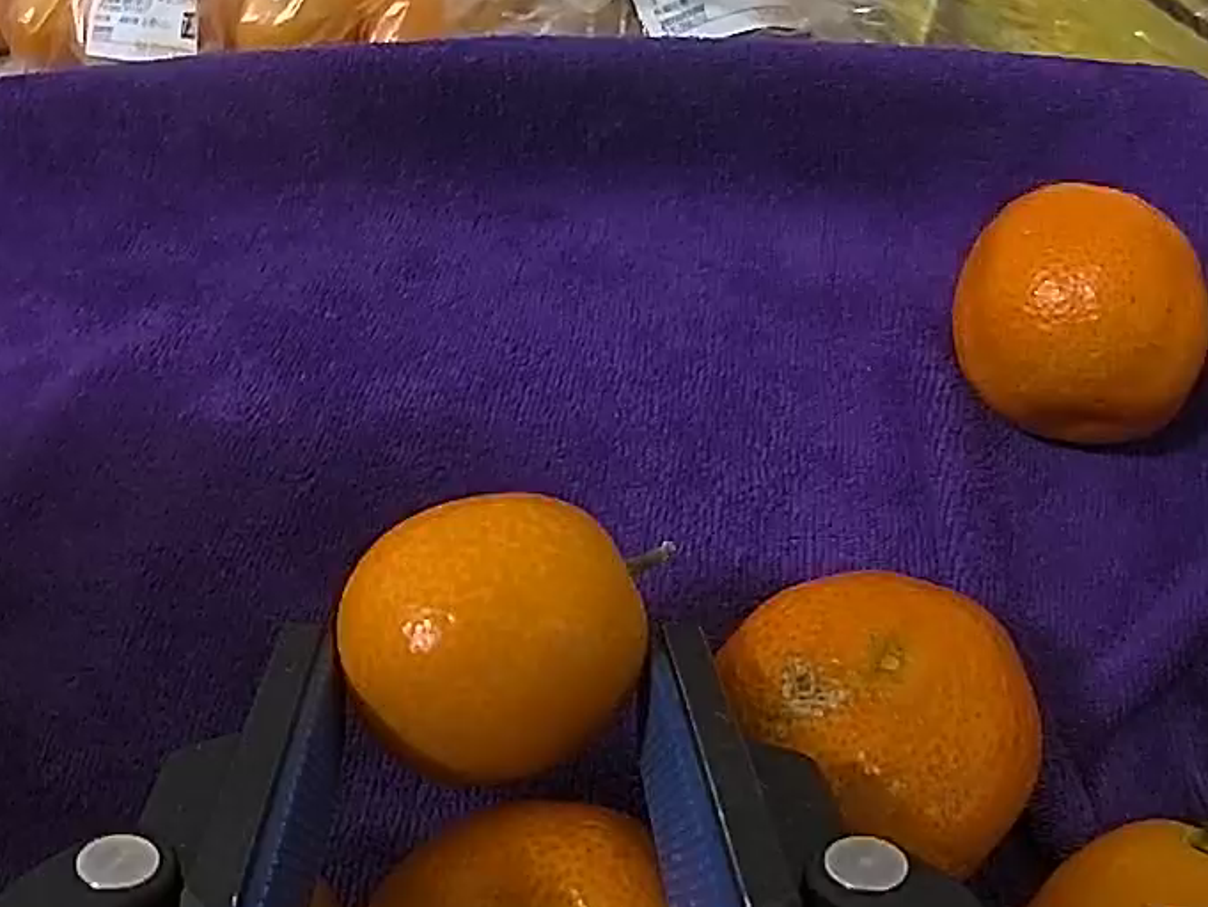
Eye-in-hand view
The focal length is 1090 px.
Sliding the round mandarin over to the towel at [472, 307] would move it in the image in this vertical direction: up.
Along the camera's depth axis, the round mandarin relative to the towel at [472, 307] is closer.
